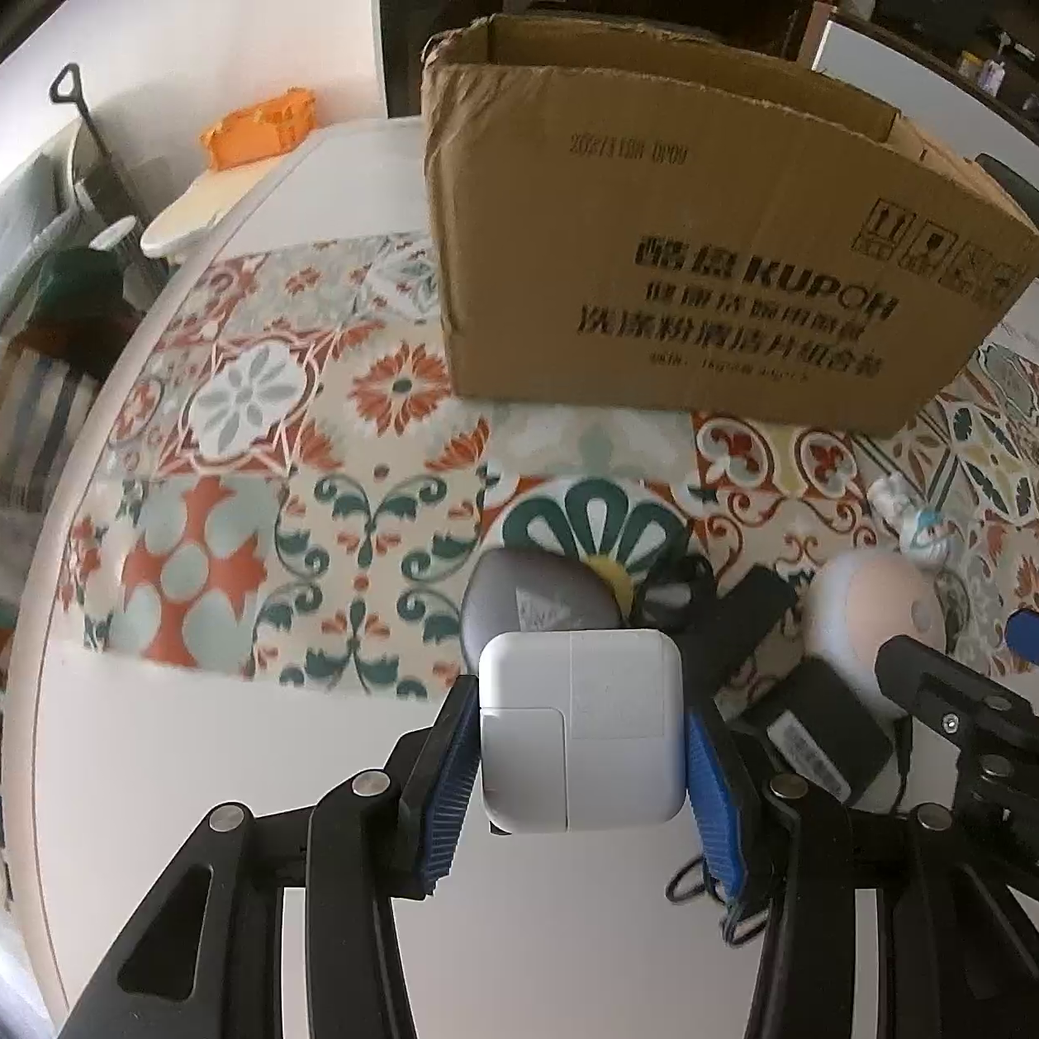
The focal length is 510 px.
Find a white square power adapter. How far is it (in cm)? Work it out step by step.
Pixel: (581, 728)
Opposite edges: (481, 733), (683, 728)
Span in the image = sqrt((683 - 481)^2 + (733 - 728)^2) = 202 px
Real span ≈ 4.0 cm
Distance from the camera = focal length * real span / span in the image = 510 * 4.0 / 202 = 10.1 cm
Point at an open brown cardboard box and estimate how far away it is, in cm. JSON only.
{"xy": [709, 273], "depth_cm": 14.6}
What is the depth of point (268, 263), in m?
0.26
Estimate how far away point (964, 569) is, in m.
0.21
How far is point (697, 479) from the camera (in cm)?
21.5
